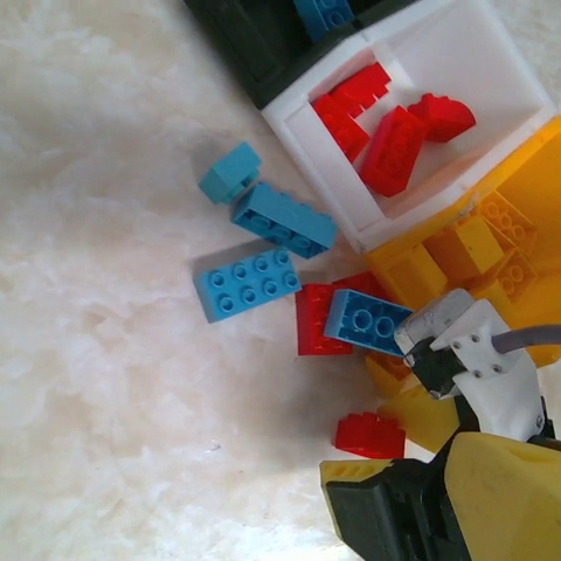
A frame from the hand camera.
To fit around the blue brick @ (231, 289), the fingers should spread 3.0 cm.
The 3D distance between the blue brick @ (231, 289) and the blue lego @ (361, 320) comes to 8.6 cm.
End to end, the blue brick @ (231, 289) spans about 6.6 cm.
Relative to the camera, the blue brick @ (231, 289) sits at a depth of 29.0 cm.
